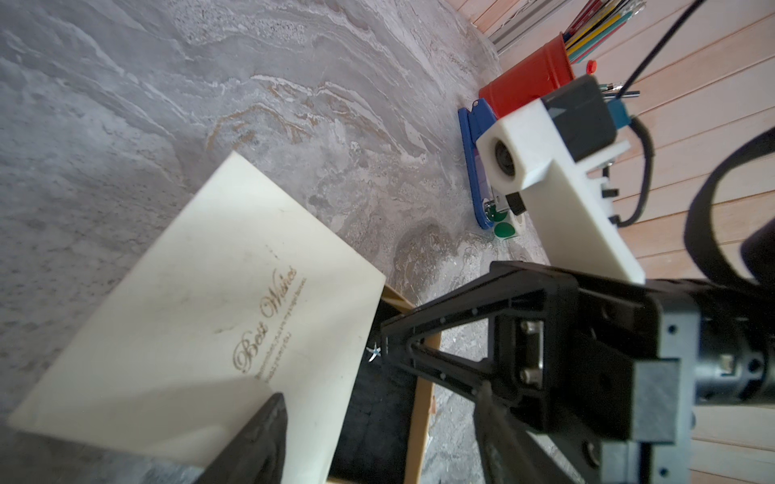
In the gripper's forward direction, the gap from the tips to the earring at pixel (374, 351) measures 2 inches.
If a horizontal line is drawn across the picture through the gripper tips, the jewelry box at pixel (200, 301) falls above it.
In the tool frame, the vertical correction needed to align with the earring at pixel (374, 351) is 1 inch down.
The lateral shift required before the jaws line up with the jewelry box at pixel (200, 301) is 2 inches to the left.
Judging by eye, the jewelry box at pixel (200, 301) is 4 inches from the camera.
